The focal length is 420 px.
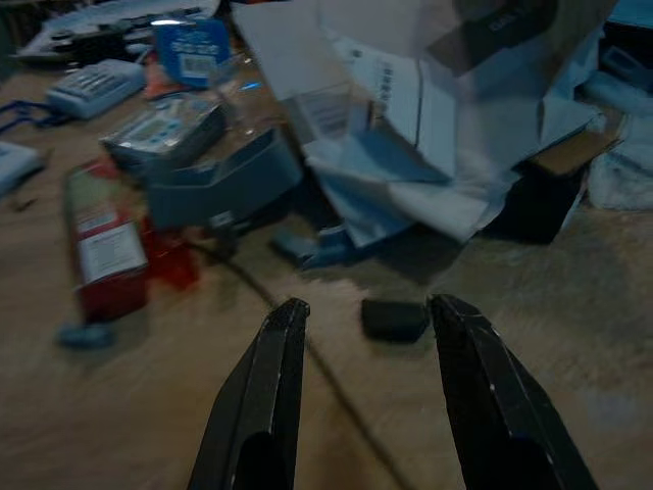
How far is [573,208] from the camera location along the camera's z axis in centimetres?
23.3

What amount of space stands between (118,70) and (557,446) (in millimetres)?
474

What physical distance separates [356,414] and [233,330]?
2.97 inches

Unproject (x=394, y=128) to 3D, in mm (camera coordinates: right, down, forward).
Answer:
(33, -60, 217)

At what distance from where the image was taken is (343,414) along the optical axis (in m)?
0.177

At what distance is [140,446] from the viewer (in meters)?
0.176

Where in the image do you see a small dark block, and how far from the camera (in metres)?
(395, 320), 0.195 metres

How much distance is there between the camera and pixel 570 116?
0.222 meters

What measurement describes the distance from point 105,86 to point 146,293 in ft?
0.904

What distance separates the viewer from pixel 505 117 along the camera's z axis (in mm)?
234

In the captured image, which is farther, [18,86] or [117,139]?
[18,86]

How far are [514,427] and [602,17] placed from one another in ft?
0.732

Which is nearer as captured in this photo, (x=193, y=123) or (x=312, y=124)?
(x=312, y=124)

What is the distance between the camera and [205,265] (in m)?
0.244

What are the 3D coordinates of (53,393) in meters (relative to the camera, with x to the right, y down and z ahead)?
(-0.131, 0.071, 0.197)

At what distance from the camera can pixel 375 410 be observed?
177 mm

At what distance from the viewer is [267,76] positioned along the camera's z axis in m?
0.269

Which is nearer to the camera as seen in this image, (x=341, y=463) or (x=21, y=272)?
(x=341, y=463)
